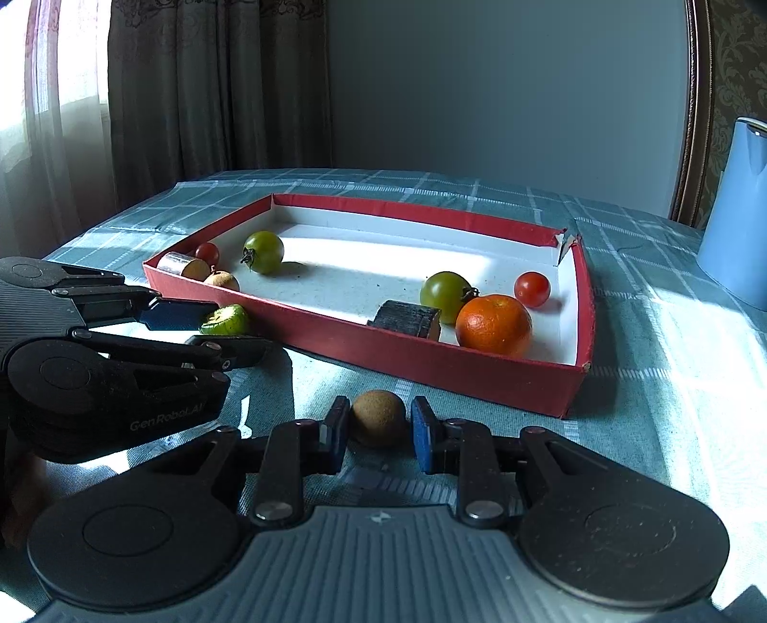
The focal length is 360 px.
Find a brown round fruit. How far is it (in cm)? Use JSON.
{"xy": [379, 417], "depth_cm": 13.1}
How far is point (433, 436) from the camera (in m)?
0.098
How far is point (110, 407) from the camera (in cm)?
7.9
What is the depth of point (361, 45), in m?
1.011
